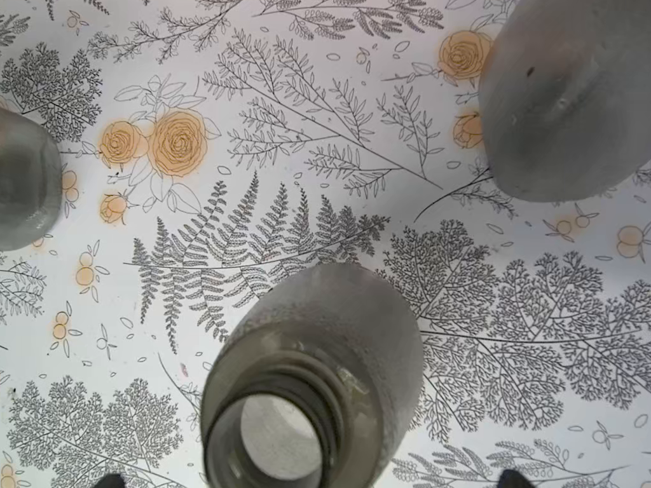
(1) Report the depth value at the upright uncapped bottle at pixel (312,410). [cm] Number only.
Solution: 8.4
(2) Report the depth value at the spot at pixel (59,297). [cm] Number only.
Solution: 26.6
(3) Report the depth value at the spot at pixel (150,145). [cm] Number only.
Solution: 26.7
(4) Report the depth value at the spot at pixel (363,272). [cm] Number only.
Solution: 23.5
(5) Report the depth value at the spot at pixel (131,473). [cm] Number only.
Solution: 24.7
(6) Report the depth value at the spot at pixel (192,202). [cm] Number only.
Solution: 25.9
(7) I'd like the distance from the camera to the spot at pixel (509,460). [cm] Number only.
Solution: 21.7
